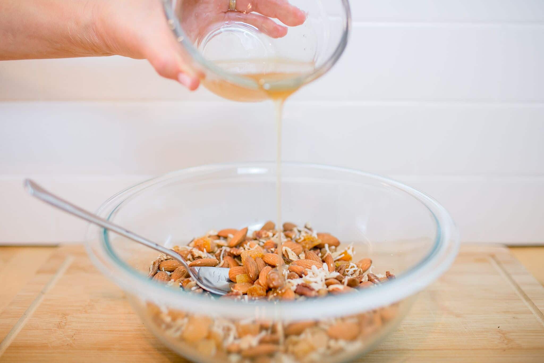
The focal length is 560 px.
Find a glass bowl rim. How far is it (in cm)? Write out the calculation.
Pixel: (273, 308)
Edges: (91, 257), (452, 259)
Size in the image = √((452 − 91)² + (259 − 257)²) = 361 px
True size ≈ 22.0 cm
Depth = focal length × true size / size in the image = 560 × 22.0 / 361 = 34.1 cm
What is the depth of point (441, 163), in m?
0.575
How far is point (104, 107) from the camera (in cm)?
55.5
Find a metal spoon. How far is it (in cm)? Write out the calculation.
Pixel: (198, 274)
Edges: (24, 184), (229, 287)
Size in the image = √((229 − 24)² + (287 − 184)²) = 229 px
True size ≈ 17.2 cm
Depth = focal length × true size / size in the image = 560 × 17.2 / 229 = 42.1 cm
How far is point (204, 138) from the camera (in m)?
0.566
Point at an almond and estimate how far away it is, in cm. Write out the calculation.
Pixel: (260, 350)
Edges: (241, 354), (279, 346)
Size in the image = √((279 − 241)² + (354 − 346)²) = 39 px
True size ≈ 2.3 cm
Depth = focal length × true size / size in the image = 560 × 2.3 / 39 = 33.0 cm
